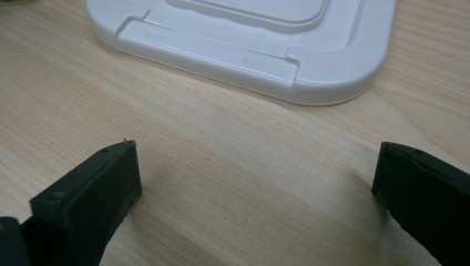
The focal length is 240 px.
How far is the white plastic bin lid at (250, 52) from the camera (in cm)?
12.1
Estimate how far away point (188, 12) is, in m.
0.14
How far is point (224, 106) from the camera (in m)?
0.12
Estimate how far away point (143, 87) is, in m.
0.12
